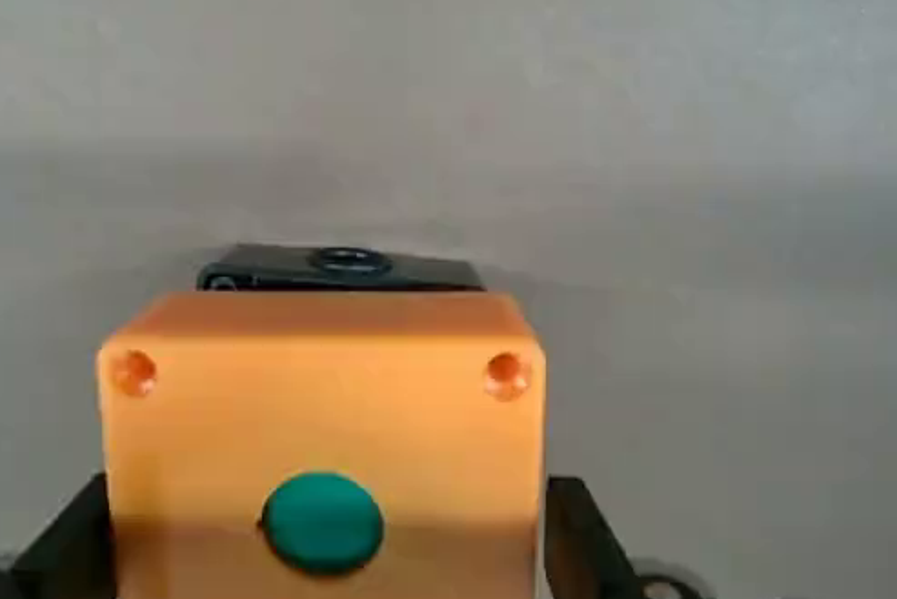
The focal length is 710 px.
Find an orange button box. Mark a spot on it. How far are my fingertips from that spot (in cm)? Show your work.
Where the fingertips would meet: at (344, 486), depth ≈ 15.6 cm
Orange button box: at (322, 485), depth ≈ 12.2 cm
Ahead = object depth - fingertip depth = 12.2 - 15.6 = -3.4 cm
Right of the fingertips ≈ -0.2 cm
Down from the fingertips ≈ -1.1 cm
Straight-line distance = √(ahead² + right² + down²) = √((-3.4)² + (-0.2)² + (-1.1)²) = 3.6 cm
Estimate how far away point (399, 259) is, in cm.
19.2
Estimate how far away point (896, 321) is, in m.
0.20
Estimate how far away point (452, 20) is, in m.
0.18
